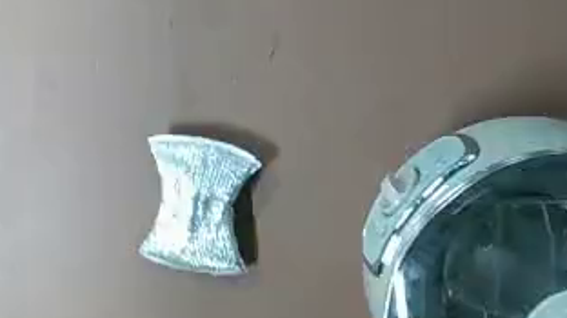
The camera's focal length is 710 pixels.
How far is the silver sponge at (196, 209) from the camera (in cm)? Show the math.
Actual size: about 11.4 cm
Edges: (188, 269), (207, 139)
Size in pixels = sqrt((207 - 188)^2 + (269 - 139)^2) = 131 px
Distance from the camera = focal length * actual size / size in pixels = 710 * 11.4 / 131 = 61.8 cm
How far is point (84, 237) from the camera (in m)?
0.615
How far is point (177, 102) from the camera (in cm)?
58.6
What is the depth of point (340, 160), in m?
0.592
